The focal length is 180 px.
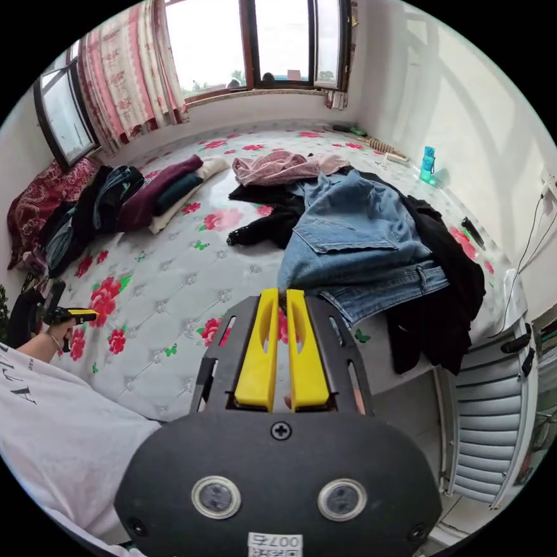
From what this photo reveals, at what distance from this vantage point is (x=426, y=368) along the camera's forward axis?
376mm

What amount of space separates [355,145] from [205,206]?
1.43 meters

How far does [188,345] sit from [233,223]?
481 millimetres

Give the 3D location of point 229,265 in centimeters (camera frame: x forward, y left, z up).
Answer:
(57.0, 16.2, 4.3)

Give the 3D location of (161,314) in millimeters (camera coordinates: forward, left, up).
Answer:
(478, 368, -106)

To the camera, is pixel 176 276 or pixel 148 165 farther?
pixel 148 165

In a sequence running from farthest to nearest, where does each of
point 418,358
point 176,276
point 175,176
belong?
point 175,176 → point 176,276 → point 418,358

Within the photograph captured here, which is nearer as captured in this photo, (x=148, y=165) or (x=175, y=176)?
(x=175, y=176)

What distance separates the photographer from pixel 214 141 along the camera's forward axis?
136.5 cm

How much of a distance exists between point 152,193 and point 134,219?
0.460ft

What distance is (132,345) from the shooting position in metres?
0.42

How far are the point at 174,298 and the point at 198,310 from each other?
0.10 m

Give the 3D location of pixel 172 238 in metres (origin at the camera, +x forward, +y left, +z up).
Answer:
(0.661, 0.444, 0.178)

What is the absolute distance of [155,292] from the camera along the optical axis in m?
0.52

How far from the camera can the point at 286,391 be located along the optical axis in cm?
36.0

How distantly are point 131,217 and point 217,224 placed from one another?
0.44 metres

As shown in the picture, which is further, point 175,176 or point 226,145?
point 226,145

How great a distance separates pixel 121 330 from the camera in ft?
1.46

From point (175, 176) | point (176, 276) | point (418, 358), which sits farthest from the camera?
point (175, 176)

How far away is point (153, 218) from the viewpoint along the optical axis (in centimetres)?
65.3

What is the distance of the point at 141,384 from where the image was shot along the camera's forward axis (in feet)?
1.17

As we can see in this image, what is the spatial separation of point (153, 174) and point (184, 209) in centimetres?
85.5

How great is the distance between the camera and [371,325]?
447 millimetres
